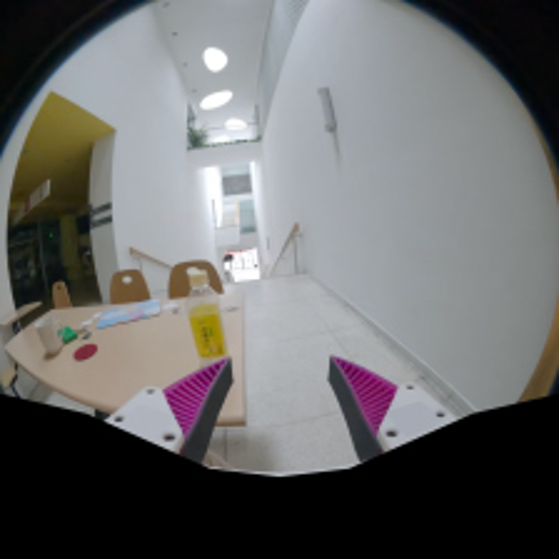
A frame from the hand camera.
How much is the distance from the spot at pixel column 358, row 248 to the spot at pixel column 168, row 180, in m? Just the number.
5.32
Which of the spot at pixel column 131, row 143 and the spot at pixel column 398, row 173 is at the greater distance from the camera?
spot at pixel column 131, row 143
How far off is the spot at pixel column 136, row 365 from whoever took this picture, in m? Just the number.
0.35
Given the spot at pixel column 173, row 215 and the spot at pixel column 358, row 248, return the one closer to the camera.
spot at pixel column 358, row 248
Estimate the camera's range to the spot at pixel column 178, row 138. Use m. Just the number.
5.14
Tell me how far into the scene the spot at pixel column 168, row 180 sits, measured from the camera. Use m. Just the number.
4.91
